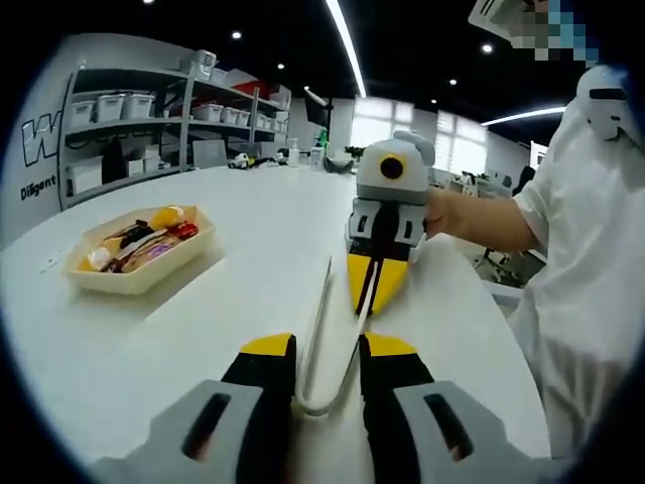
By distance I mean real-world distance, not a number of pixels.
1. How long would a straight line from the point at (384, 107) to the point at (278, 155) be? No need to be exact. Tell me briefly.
Roughly 4.6 metres.
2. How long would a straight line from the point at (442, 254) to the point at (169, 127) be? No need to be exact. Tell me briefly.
Roughly 2.9 metres.
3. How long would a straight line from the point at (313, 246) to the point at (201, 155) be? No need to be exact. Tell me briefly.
Roughly 2.5 metres.
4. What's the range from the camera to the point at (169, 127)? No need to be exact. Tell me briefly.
Close to 1.8 metres.
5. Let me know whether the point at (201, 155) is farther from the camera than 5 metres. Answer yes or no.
no
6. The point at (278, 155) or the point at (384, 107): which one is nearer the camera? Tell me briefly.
The point at (278, 155).
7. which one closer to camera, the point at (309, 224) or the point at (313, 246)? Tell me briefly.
Closer: the point at (313, 246)
